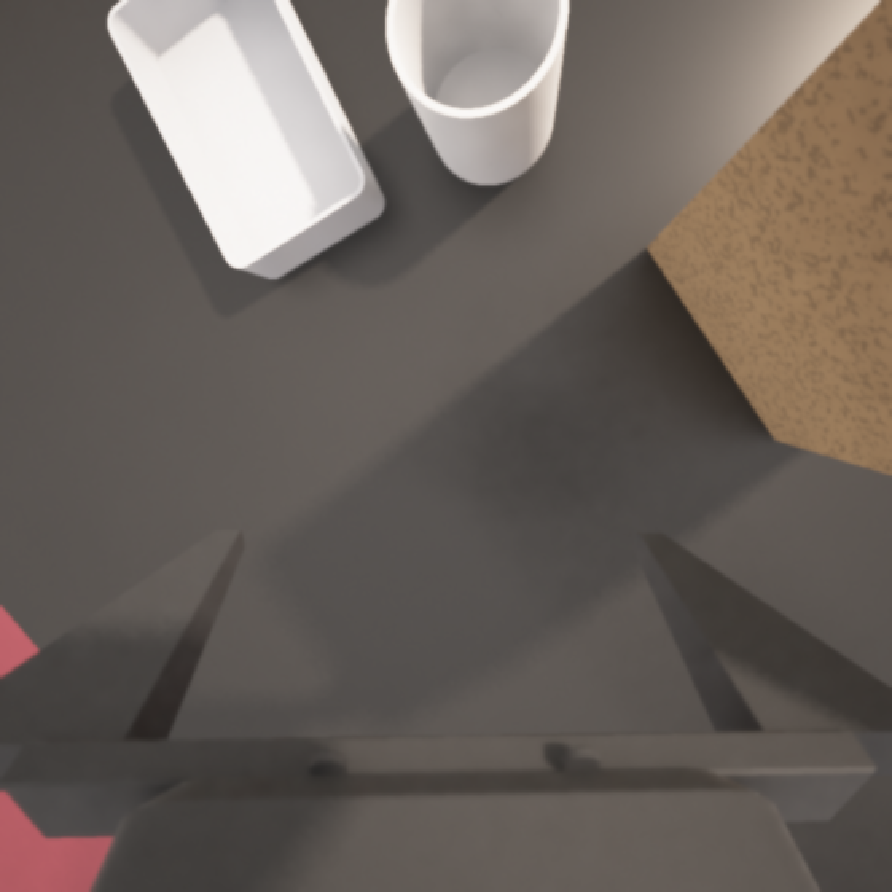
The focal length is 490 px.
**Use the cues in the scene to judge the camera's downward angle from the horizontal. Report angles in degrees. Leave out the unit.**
77

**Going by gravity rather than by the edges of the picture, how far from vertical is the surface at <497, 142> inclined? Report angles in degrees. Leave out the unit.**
1

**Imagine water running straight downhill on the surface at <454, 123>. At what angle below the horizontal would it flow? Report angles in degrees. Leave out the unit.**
90

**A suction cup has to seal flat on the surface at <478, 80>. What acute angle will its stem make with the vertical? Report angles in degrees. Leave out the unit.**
0

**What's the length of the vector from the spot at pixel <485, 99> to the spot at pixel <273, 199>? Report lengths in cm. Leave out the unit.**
11

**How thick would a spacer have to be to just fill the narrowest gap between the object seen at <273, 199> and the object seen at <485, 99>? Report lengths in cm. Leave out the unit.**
3

